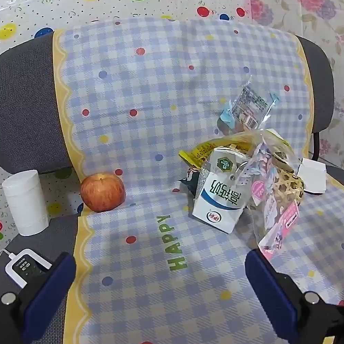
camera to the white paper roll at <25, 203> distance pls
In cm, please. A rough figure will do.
Approximately 30 cm.

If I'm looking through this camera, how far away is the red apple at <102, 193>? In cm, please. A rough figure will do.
Approximately 35 cm.

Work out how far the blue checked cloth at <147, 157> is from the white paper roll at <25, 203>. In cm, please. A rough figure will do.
Approximately 24 cm.

